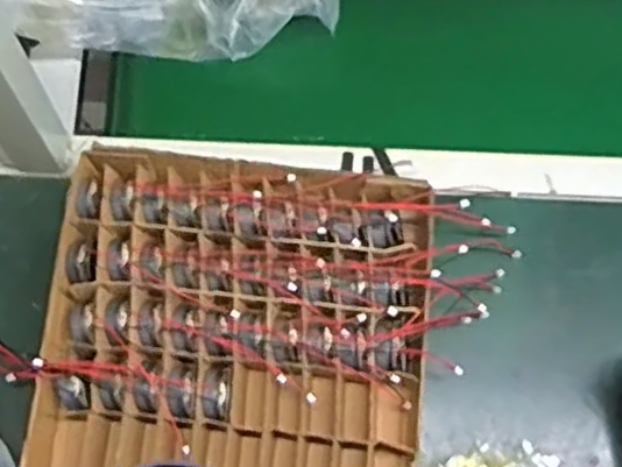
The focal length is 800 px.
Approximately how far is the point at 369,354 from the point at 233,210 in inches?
6.74

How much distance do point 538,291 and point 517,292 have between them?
0.020m

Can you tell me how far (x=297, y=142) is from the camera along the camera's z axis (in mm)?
776

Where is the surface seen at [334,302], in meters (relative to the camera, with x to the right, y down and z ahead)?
(0.019, 0.059, 0.674)

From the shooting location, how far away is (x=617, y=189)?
76.9cm

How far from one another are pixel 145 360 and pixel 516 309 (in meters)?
0.340

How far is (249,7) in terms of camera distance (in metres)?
0.788

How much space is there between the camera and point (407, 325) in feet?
2.194

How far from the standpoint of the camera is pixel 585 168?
2.569 ft

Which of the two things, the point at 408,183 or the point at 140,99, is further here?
the point at 140,99

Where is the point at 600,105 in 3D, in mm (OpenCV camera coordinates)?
(285, -124, 837)

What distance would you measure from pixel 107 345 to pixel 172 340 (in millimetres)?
55

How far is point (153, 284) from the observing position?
26.54 inches

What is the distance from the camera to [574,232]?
0.756m

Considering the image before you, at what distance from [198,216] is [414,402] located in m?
0.245

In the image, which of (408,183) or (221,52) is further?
(221,52)

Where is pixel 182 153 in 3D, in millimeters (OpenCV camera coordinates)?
(-115, -70, 706)

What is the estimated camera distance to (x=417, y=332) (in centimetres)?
66.8

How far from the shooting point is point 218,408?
0.643 m

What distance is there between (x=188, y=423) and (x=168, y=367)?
0.049 m
